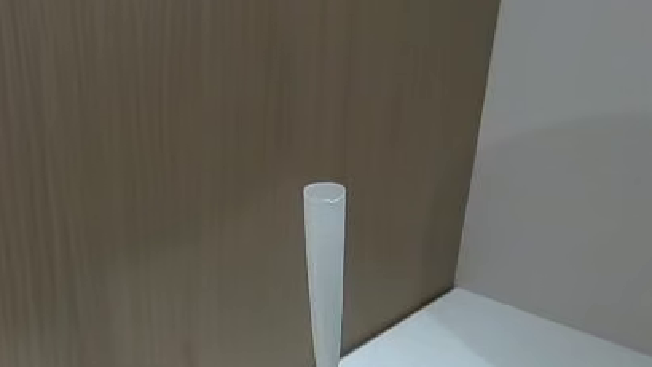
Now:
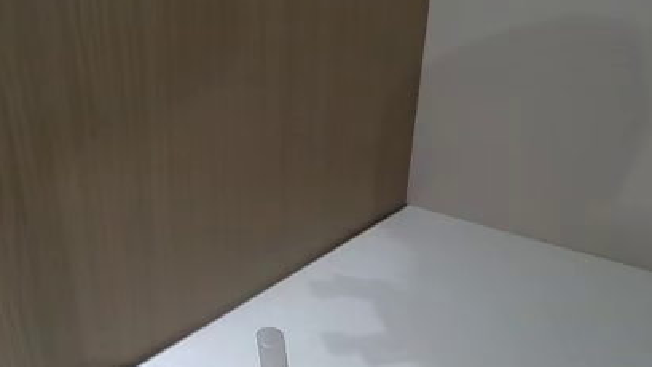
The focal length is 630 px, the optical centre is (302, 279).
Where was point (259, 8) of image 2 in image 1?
[314, 115]
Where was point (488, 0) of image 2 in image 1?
[546, 95]
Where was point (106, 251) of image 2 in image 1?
[152, 352]
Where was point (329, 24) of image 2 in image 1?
[383, 122]
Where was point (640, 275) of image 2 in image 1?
out of view
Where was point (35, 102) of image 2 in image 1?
[94, 220]
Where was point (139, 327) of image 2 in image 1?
out of view
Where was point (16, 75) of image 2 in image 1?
[78, 197]
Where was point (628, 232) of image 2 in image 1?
out of view
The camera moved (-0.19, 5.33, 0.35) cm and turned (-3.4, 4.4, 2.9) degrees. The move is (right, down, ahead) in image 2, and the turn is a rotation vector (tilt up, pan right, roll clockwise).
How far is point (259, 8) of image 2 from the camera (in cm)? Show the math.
Match in image 1: (314, 115)
Lens distortion: small
Without the rotation = (314, 115) rotated by (3.4, -4.4, -2.9) degrees = (256, 75)
Shift in y = 75 - 8 = 67 px
Pixels from centre = 75 - 279 = -204 px
Depth = (focal length * move down - pixels from centre * move ahead) / shift = (630 * 5.33 - (-204) * 0.35) / 67 = (3357.9 - (-71.4)) / 67 = 3429.3 / 67 = 51.2 cm
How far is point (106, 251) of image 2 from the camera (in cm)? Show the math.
Match in image 1: (152, 352)
Lens distortion: small
Without the rotation = (152, 352) rotated by (3.4, -4.4, -2.9) degrees = (104, 324)
Shift in y = 324 - 251 = 73 px
Pixels from centre = 324 - 279 = 45 px
Depth = (focal length * move down - pixels from centre * move ahead) / shift = (630 * 5.33 - 45 * 0.35) / 73 = (3357.9 - 15.75) / 73 = 3342.15 / 73 = 45.8 cm
